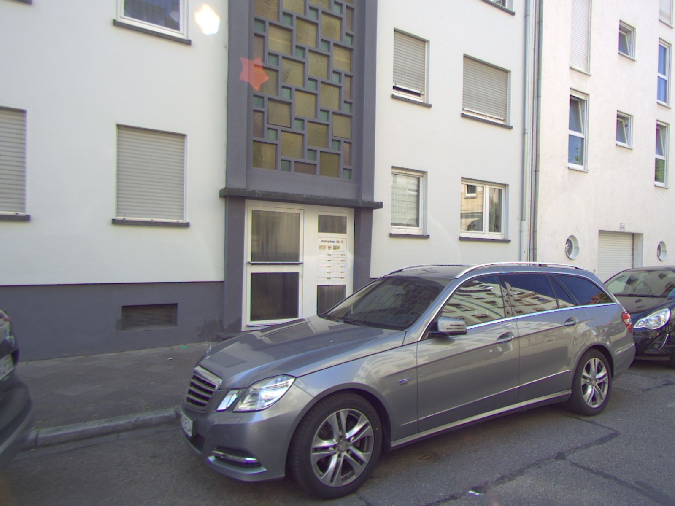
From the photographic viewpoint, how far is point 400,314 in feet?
15.7

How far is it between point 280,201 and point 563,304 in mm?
5061

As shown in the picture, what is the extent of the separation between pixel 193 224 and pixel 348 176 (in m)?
2.98

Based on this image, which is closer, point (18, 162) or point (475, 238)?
point (18, 162)

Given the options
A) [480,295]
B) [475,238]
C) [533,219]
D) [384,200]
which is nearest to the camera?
[480,295]

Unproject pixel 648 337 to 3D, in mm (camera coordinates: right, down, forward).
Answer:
(4443, 1160, 5652)

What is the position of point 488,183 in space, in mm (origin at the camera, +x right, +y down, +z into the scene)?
(3841, -1696, 10360)

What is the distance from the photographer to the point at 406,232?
8.86m

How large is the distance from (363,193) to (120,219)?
416 cm

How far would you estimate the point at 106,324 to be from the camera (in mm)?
6396

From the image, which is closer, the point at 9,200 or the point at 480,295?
the point at 480,295

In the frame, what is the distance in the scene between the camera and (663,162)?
14437mm

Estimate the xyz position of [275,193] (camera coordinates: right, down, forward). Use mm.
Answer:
(-1045, -970, 7155)

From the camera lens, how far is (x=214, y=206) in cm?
702

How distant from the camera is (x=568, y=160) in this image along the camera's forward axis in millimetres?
11867

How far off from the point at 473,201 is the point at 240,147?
6221mm

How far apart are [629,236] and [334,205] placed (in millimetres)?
11770

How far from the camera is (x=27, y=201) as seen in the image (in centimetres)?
587

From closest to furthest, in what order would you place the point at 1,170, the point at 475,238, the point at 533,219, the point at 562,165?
the point at 1,170, the point at 475,238, the point at 533,219, the point at 562,165

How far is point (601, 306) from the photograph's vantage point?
4345 millimetres

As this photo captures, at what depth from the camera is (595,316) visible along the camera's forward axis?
166 inches

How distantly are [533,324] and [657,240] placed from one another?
48.3ft
